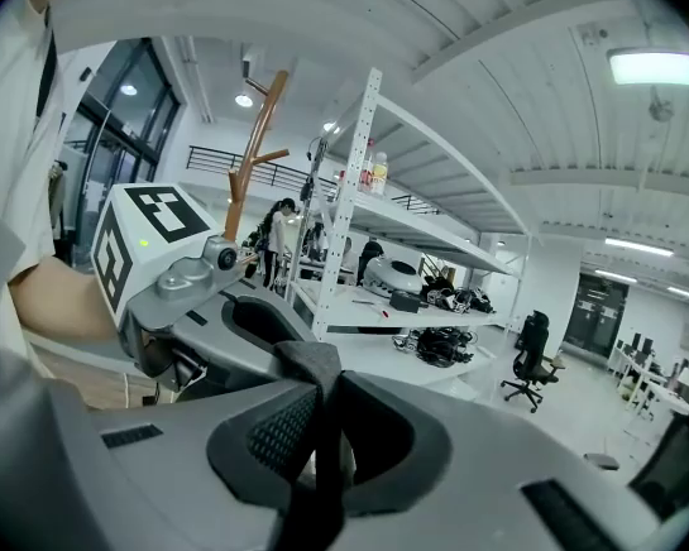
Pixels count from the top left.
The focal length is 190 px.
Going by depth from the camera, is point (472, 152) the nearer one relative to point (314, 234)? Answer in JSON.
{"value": true}

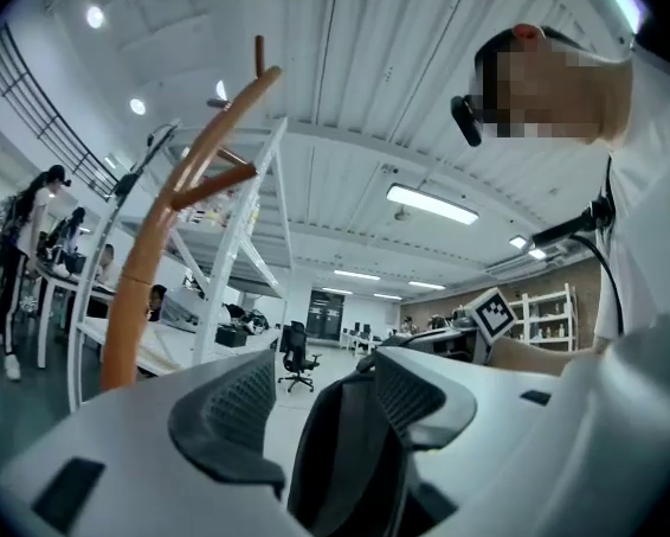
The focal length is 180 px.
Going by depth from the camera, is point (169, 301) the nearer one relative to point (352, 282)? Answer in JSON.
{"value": true}

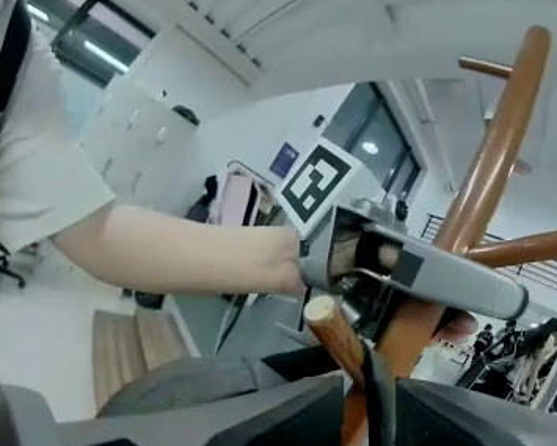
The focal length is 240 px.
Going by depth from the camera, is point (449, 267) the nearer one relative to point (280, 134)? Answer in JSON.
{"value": true}

